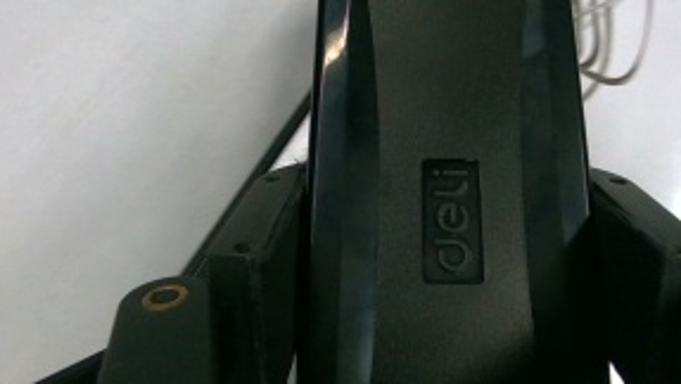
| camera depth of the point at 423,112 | 3.2 inches. |
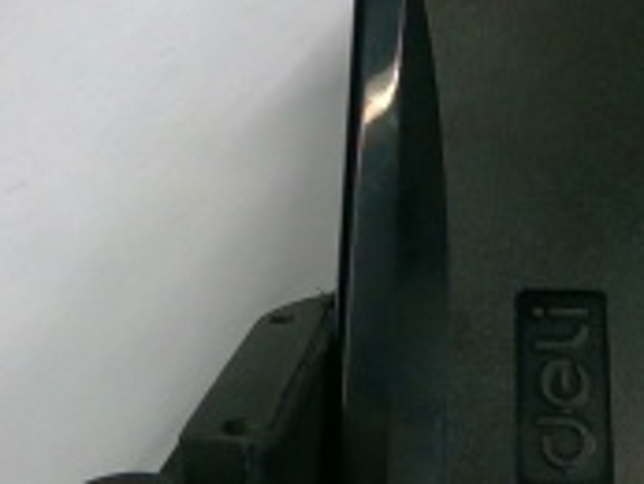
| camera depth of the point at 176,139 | 5.8 inches. |
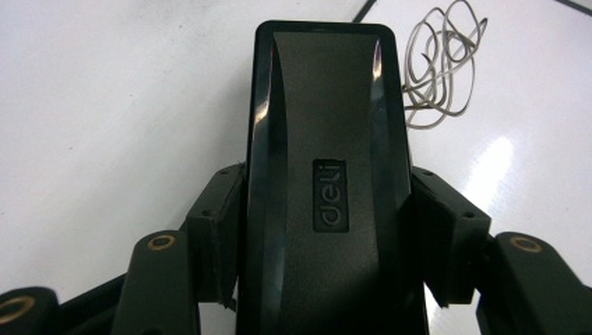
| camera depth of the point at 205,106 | 5.4 inches. |
